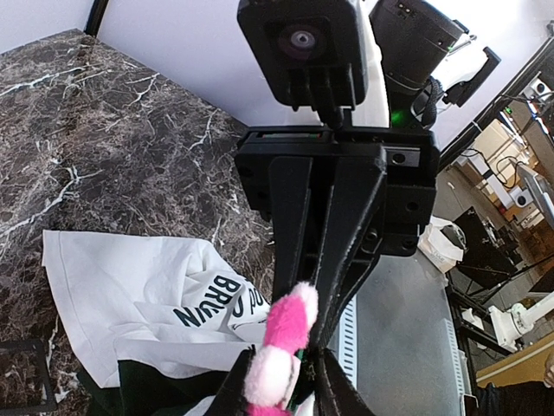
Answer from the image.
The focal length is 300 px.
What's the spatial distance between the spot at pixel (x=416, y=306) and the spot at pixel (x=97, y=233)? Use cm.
64.8 centimetres
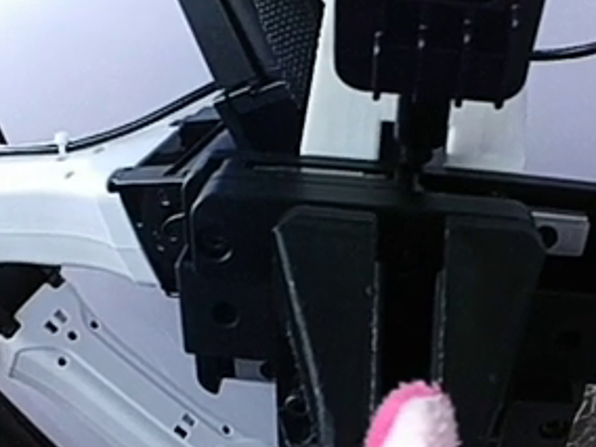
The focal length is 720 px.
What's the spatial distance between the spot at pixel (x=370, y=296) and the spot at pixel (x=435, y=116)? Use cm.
4.2 centimetres
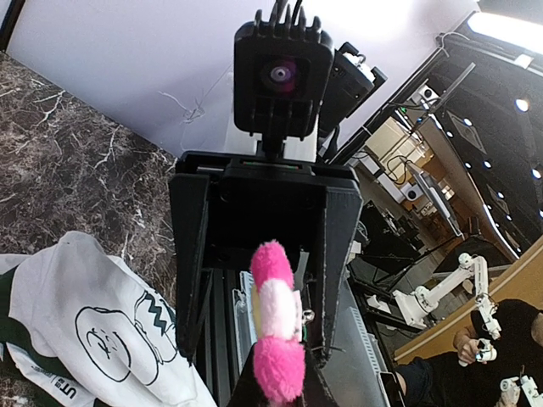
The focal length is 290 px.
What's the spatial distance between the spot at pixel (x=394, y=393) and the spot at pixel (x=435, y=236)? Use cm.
465.4 centimetres
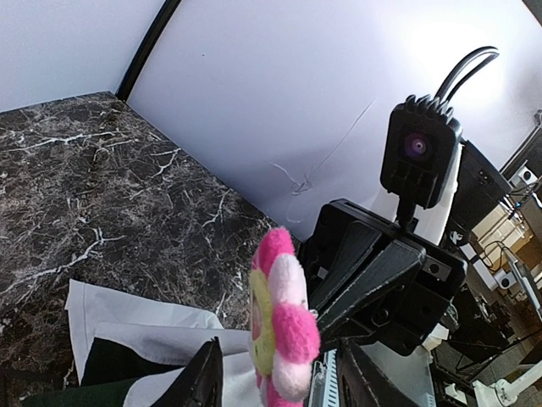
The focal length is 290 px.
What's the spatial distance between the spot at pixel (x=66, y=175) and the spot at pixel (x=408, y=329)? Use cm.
53.8 centimetres
